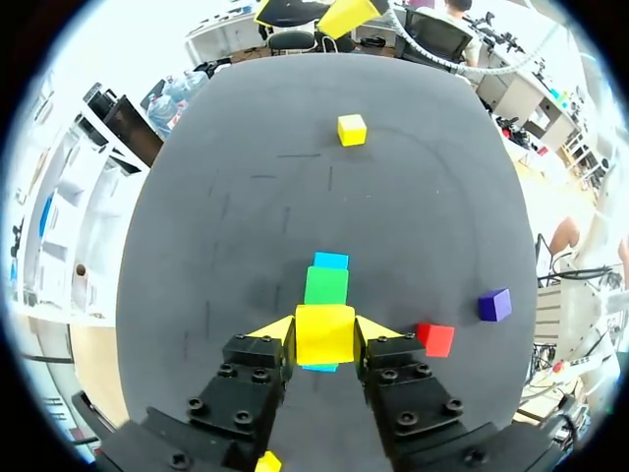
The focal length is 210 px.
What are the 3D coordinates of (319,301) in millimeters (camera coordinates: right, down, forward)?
(-3, 44, 145)

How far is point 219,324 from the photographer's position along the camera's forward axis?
197mm

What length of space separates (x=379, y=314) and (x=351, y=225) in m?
0.099

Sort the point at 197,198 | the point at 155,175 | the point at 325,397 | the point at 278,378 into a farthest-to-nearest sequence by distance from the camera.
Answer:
the point at 155,175, the point at 197,198, the point at 325,397, the point at 278,378

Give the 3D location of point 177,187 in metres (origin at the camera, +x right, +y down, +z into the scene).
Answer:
(-0.227, -0.082, 0.255)

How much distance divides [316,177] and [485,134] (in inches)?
13.65

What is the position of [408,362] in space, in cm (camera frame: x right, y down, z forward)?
(3.3, 4.8, 6.6)

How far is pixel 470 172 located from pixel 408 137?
109 millimetres

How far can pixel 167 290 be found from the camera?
8.23 inches

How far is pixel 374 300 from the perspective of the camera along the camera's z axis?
200 millimetres

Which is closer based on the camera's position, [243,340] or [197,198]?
[243,340]

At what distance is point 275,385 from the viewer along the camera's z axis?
57mm

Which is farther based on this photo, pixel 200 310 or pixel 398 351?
pixel 200 310

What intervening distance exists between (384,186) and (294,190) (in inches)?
4.29

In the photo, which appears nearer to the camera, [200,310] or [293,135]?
[200,310]

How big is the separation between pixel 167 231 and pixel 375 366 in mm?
301

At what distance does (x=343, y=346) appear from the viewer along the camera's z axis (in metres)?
0.101

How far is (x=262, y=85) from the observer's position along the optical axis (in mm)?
322

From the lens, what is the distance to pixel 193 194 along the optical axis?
0.815ft

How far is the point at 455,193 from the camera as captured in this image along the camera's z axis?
232 millimetres

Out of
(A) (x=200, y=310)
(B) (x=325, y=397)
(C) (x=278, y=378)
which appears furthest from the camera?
(A) (x=200, y=310)

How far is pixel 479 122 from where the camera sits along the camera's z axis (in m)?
0.281

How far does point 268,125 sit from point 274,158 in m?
0.076
